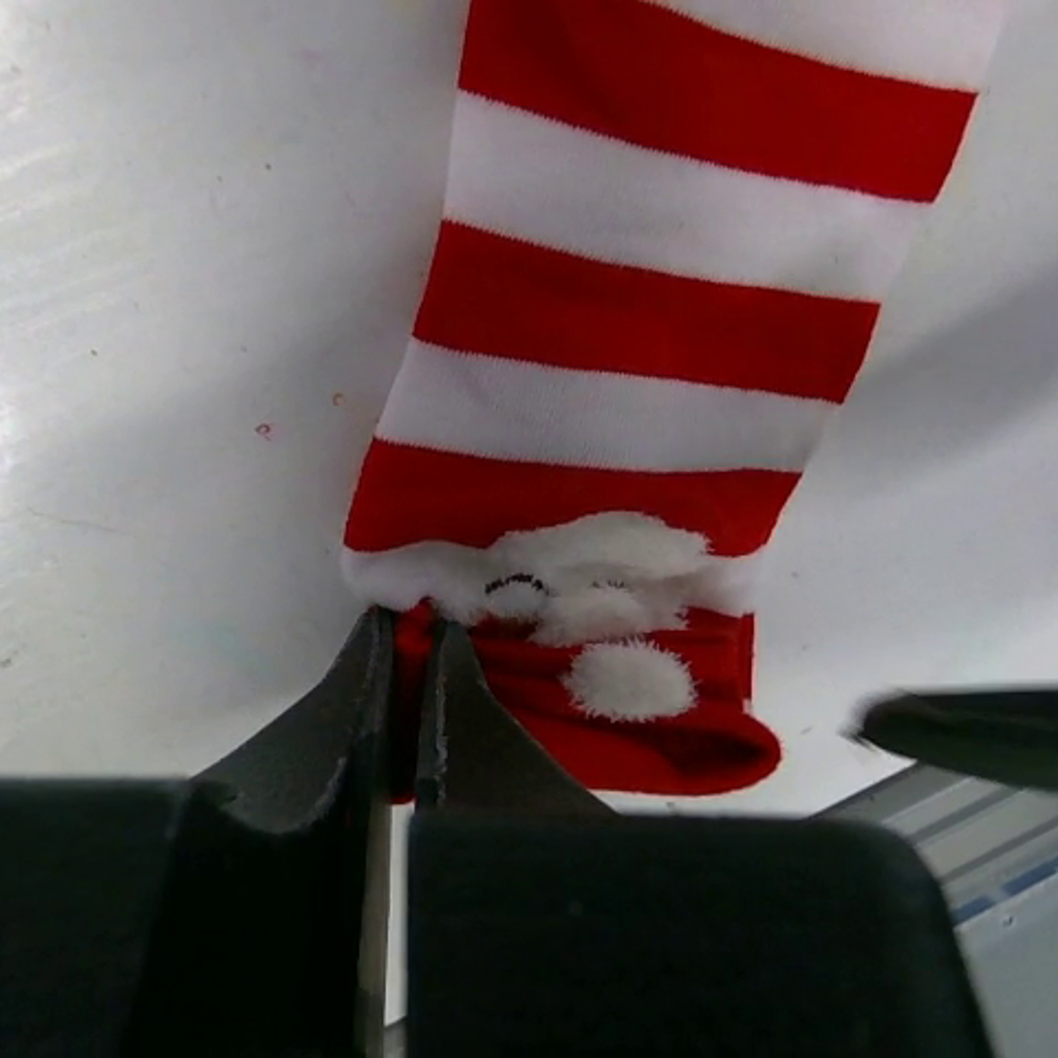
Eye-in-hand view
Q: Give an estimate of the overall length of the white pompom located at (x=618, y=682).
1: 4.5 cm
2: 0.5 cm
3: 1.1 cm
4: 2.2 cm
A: 4
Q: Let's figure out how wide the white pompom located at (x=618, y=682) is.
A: 1.3 cm
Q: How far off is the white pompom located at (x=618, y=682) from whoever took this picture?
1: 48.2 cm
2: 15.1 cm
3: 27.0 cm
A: 2
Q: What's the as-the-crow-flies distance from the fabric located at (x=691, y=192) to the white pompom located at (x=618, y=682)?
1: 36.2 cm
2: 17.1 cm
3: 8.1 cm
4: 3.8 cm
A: 3
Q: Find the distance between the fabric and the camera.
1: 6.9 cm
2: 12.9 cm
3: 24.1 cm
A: 2
